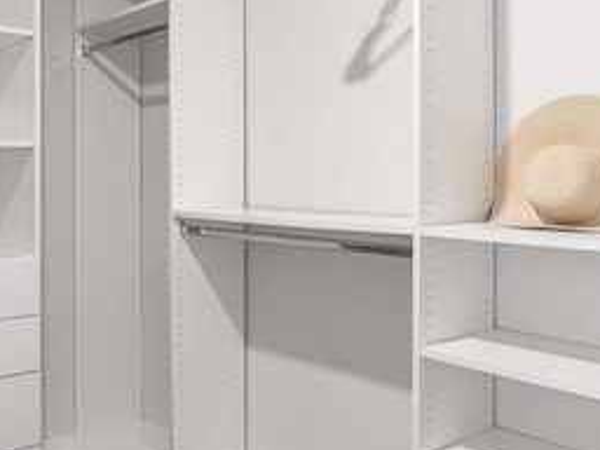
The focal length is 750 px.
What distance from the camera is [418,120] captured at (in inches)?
66.8

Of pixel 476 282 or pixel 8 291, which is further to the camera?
pixel 8 291

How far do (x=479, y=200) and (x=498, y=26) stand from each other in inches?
17.8

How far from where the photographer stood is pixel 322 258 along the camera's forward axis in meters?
2.48

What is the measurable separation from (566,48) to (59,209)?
216 centimetres

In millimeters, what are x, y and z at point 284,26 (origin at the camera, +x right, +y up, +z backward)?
(-52, 674, -2534)

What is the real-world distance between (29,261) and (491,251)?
5.12 ft

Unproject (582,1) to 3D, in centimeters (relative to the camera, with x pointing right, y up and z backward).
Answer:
(66, 53, -176)

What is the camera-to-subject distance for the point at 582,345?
1784 millimetres

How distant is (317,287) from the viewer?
2495 mm

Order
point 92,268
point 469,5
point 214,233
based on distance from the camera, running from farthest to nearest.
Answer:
point 92,268 → point 214,233 → point 469,5

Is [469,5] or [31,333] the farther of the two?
[31,333]

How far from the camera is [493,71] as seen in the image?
1909mm

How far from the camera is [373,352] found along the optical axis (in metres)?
2.33

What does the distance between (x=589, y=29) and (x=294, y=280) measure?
4.13 ft

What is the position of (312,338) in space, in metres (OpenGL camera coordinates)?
(0.04, -0.38, -2.52)

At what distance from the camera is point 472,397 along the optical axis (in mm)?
1890

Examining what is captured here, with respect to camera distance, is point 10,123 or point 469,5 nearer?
point 469,5

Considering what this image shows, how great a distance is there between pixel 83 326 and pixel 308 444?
1210 mm

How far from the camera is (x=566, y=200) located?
5.07 ft

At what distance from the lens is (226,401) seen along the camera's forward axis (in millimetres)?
2750

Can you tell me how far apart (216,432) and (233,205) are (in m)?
0.82

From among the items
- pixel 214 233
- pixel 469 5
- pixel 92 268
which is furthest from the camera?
pixel 92 268
